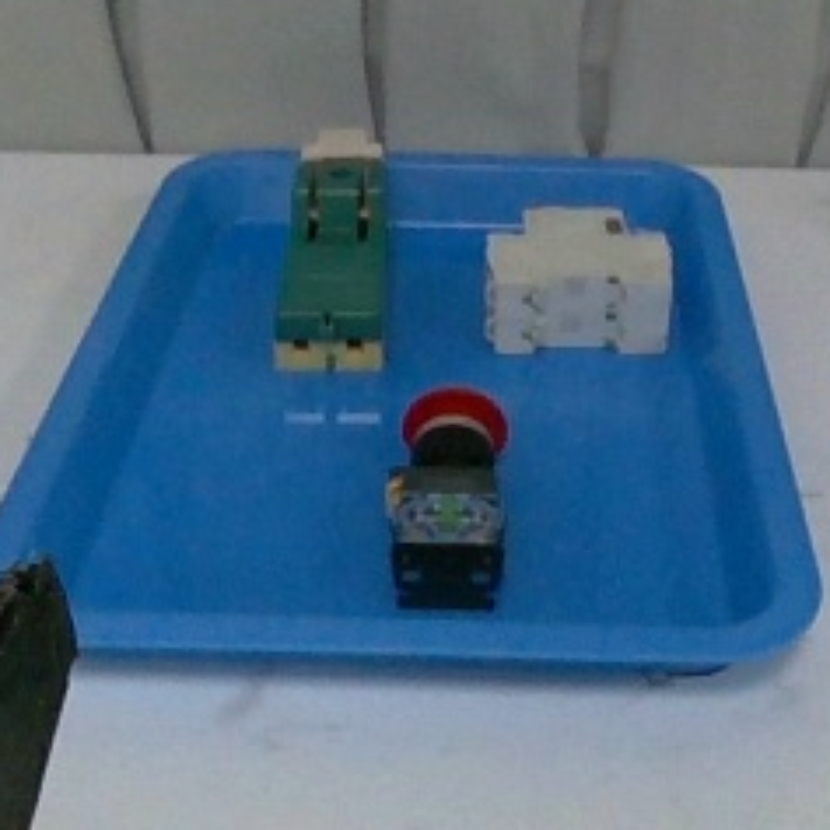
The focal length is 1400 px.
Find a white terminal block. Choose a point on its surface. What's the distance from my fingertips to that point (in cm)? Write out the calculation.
Where the fingertips would meet: pixel (608, 584), depth ~ 10.2 cm
White terminal block: pixel (579, 285), depth ~ 58.2 cm
Forward = object depth - fingertip depth = 58.2 - 10.2 = 48.0 cm
Right of the fingertips ~ 3.0 cm
Down from the fingertips ~ -2.3 cm
Total distance = sqrt(forward**2 + right**2 + down**2) = sqrt(48.0**2 + 3.0**2 + (-2.3)**2) = 48.1 cm
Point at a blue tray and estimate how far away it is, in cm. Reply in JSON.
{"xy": [190, 411], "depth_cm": 55.3}
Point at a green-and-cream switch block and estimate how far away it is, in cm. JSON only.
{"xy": [330, 271], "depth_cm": 59.6}
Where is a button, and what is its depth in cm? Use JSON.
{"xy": [443, 502], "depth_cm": 45.8}
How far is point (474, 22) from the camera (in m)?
0.704
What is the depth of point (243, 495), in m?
0.511
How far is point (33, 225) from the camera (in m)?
0.684
